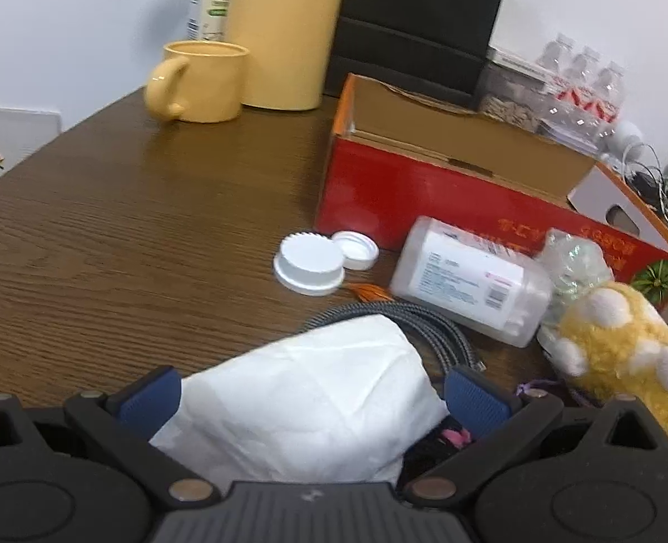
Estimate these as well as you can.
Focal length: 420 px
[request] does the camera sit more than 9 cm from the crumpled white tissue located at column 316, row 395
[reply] Yes
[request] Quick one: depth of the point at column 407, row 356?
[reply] 17.4 cm
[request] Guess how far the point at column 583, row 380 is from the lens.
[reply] 17.5 cm
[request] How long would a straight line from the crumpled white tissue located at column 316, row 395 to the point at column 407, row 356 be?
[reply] 4.3 cm
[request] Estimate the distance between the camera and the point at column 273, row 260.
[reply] 25.0 cm
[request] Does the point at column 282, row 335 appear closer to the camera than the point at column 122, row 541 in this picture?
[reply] No
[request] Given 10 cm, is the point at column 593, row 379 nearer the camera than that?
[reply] No
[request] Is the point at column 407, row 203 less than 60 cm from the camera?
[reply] Yes
